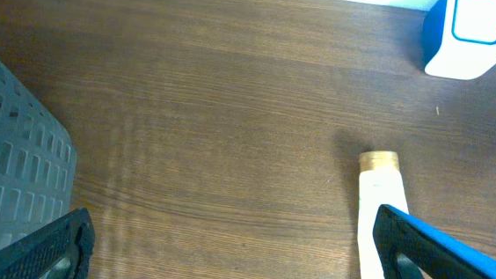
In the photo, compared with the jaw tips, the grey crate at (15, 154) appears higher.
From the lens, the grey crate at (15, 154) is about 26 cm away.
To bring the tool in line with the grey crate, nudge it left.
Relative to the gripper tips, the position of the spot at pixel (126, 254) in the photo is lower.
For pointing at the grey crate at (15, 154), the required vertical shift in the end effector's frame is down.
